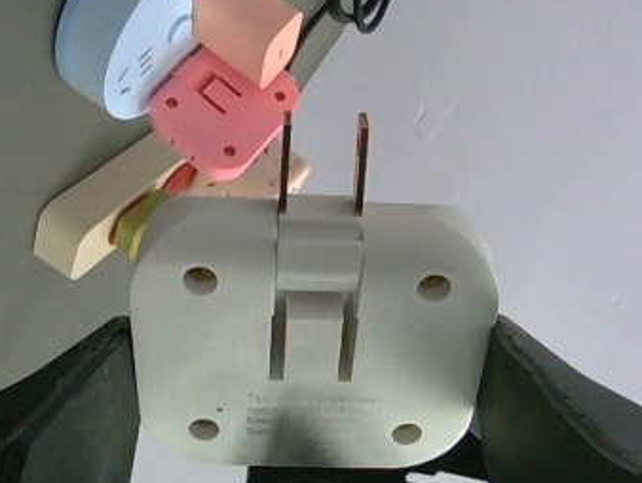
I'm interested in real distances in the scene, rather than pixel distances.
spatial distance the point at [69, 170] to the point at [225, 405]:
29 cm
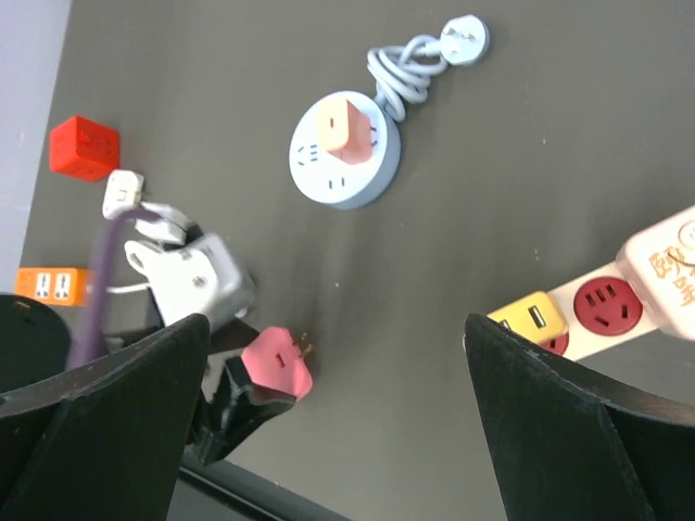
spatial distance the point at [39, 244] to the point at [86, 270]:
17 cm
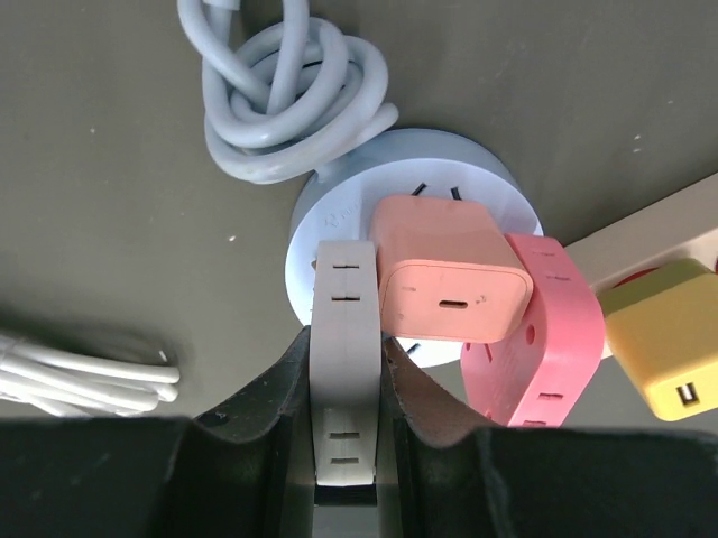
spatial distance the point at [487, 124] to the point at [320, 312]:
10 cm
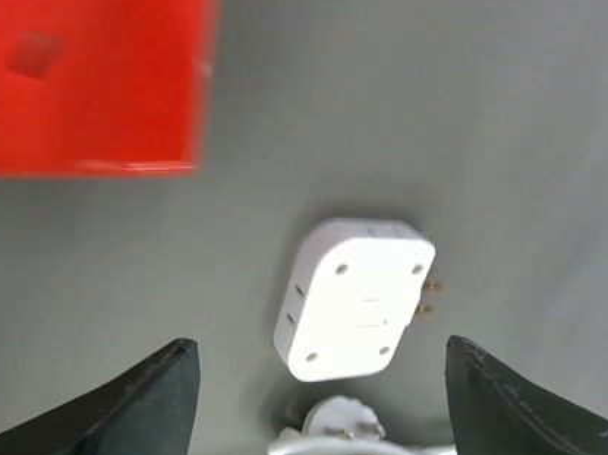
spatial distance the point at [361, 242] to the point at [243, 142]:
5 cm
